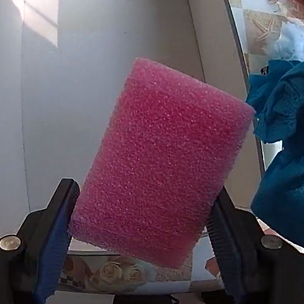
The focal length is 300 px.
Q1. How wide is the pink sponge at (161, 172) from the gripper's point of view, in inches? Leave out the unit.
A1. 1.8

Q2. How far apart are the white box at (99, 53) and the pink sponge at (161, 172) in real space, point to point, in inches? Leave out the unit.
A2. 9.4

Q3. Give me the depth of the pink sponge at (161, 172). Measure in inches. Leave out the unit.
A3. 3.9

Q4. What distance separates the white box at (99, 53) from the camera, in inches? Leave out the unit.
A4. 12.5

